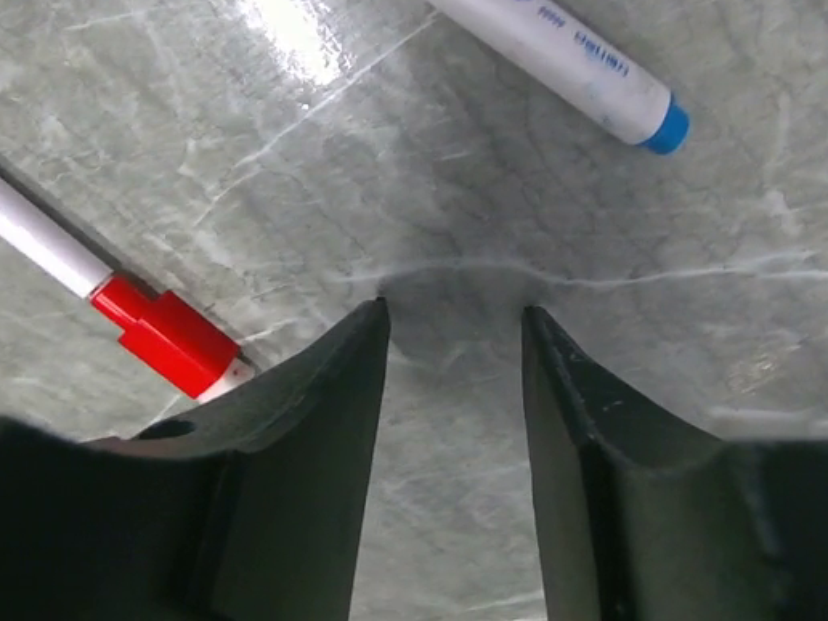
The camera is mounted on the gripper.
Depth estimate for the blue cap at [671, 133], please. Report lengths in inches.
Maybe 4.7 inches.
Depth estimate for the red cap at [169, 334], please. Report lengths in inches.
Maybe 5.8 inches.
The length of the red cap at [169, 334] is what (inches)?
I'd guess 1.3 inches.
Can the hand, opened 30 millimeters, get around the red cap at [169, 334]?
yes
